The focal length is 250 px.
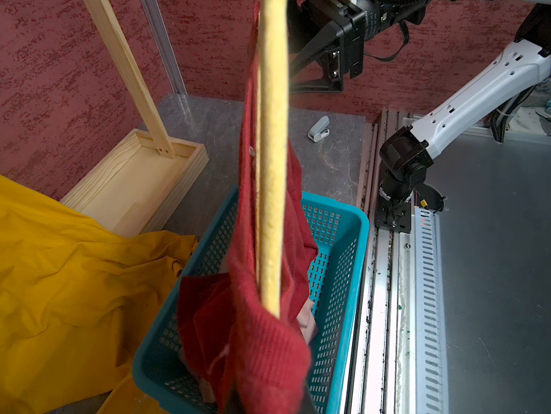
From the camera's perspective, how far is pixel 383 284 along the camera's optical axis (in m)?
0.48

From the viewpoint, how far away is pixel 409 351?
419mm

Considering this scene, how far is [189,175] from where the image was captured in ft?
2.08

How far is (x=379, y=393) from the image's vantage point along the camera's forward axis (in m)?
0.39

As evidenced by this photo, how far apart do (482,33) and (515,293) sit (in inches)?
21.13

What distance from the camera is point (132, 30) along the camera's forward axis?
722 mm

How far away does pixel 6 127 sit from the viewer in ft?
1.60

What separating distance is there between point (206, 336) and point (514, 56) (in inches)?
22.83

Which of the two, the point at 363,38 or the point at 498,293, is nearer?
the point at 363,38

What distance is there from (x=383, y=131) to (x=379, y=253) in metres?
0.38

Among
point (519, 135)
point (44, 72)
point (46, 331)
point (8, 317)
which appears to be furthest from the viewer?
point (519, 135)

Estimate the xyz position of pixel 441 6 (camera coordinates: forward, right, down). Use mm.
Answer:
(575, 374, -425)

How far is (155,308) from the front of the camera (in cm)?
46.9

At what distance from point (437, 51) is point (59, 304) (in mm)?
957

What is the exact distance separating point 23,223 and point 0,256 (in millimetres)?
56

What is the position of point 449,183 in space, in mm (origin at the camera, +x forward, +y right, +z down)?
(614, 413, -54)

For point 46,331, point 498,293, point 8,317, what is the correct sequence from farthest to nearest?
point 498,293 > point 46,331 > point 8,317

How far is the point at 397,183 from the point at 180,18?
0.77 m

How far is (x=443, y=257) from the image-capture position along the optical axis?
0.51 meters

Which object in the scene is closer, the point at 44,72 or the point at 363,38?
the point at 363,38

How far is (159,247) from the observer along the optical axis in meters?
0.51

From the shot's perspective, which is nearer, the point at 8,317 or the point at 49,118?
the point at 8,317

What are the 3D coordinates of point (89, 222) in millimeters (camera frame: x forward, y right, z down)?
(473, -356, 27)
